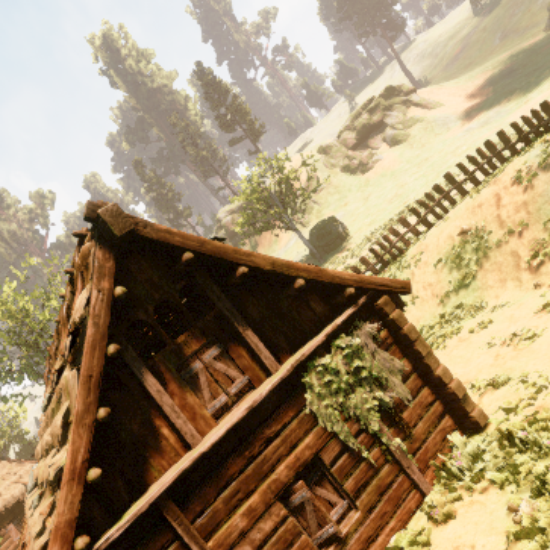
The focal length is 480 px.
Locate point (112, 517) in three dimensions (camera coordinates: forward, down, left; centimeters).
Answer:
(692, 375, 251)

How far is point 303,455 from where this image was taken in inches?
332

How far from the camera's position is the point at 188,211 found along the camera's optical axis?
71.6 meters

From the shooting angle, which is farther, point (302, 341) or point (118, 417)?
point (302, 341)

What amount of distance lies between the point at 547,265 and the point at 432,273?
4.85 m

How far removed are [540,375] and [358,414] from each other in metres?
4.35

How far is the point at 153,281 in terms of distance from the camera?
28.6ft

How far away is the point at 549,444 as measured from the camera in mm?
8438

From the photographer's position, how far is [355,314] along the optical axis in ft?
33.4

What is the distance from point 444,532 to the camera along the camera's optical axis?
8.13 meters

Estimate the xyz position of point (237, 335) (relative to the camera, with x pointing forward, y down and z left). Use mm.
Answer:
(9101, 1178, 756)

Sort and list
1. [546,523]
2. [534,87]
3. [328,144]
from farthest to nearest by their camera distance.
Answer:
[328,144] > [534,87] > [546,523]

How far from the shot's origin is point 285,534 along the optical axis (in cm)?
778

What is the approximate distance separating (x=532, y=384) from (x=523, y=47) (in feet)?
184

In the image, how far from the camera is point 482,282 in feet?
58.8

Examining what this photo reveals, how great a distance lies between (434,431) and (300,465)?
10.6 feet

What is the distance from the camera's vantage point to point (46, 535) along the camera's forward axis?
6284 mm

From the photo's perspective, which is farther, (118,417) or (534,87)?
(534,87)

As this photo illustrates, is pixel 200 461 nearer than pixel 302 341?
Yes

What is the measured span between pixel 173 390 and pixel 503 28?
77.7 meters

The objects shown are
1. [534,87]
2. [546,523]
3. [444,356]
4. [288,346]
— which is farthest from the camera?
[534,87]

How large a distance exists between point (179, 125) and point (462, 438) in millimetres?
69400

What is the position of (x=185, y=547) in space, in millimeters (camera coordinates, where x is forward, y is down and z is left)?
(6954, 4193, 1378)
